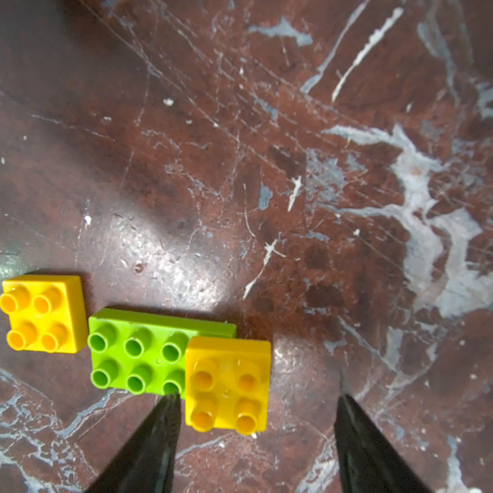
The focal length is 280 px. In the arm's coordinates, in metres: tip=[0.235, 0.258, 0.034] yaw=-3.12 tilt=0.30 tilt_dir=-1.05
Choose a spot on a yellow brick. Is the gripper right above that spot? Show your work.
Yellow brick: pixel (227, 385)
Spot straight below the gripper: (259, 393)
Error right in the picture ≈ -0.012 m
Error up in the picture ≈ 0.002 m
Picture right, in the arm's axes = (cos(yaw), sin(yaw)) = (cos(-3.12), sin(-3.12)) = (-1.000, -0.022)
Picture up, in the arm's axes = (-sin(yaw), cos(yaw)) = (0.022, -1.000)
Move = error right × picture right + error up × picture up = -0.012 × (-1.000, -0.022) + 0.002 × (0.022, -1.000) = (0.012, -0.002) m
New position = tip + move = (0.235, 0.258) + (0.012, -0.002) = (0.247, 0.256) m
Length of the move = √(0.012² + (-0.002)²) = 0.012 m
Lined up (within 0.02 m)? 0.012 < 0.02, so yes
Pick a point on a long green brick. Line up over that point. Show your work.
Long green brick: pixel (142, 355)
Spot straight below the gripper: (259, 393)
Error right in the picture ≈ -0.050 m
Error up in the picture ≈ 0.004 m
Picture right, in the arm's axes = (cos(yaw), sin(yaw)) = (cos(-3.12), sin(-3.12)) = (-1.000, -0.022)
Picture up, in the arm's axes = (-sin(yaw), cos(yaw)) = (0.022, -1.000)
Move = error right × picture right + error up × picture up = -0.050 × (-1.000, -0.022) + 0.004 × (0.022, -1.000) = (0.050, -0.003) m
New position = tip + move = (0.235, 0.258) + (0.050, -0.003) = (0.285, 0.255) m
Length of the move = √(0.050² + (-0.003)²) = 0.050 m
Lined up before moving (within 0.02 m)? 0.050 ≥ 0.02, so no
